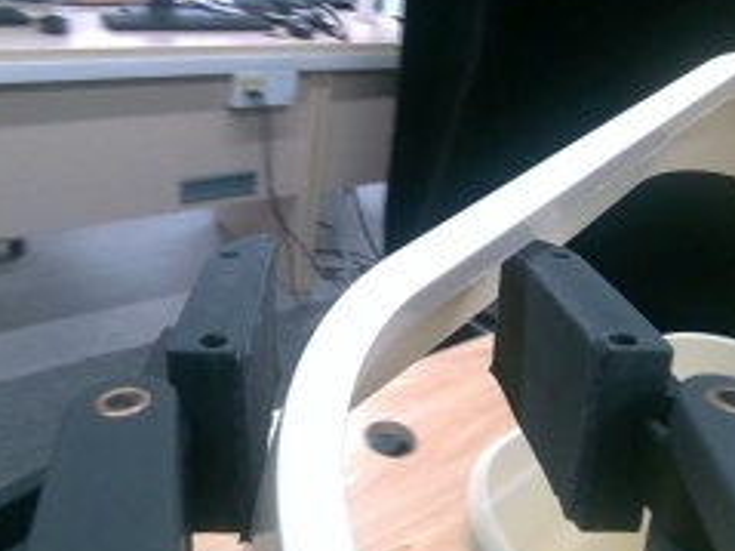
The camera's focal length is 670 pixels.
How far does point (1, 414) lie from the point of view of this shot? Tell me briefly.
Depth: 1.35 metres.

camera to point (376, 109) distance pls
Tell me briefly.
Maybe 1.77 metres.

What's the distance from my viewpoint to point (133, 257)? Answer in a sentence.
It's 1.96 metres away.

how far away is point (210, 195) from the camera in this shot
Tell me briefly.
About 1.62 metres.

